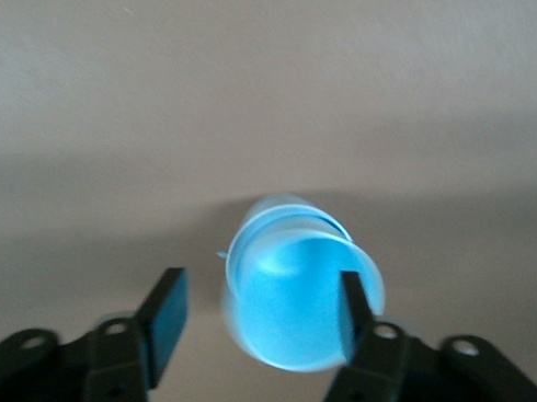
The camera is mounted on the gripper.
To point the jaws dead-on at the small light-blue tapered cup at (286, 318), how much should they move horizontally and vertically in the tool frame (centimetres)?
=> right by 0.9, down by 4.5
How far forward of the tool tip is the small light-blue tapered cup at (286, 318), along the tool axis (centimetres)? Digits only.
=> 7.8
